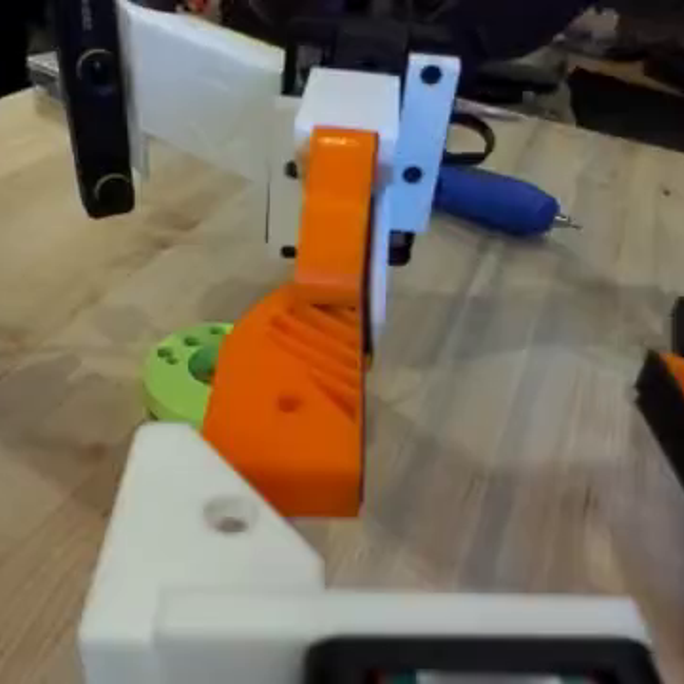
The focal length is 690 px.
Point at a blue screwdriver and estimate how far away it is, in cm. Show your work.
Position in the image: (483, 196)
Opposite edges: (500, 232), (514, 177)
Size in the image = √((514 − 500)² + (232 − 177)²) = 57 px
True size ≈ 4.9 cm
Distance from the camera = focal length × true size ÷ size in the image = 690 × 4.9 ÷ 57 = 59.3 cm
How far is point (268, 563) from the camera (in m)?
0.095
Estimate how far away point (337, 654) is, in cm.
8.0
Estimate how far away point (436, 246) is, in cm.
60.2
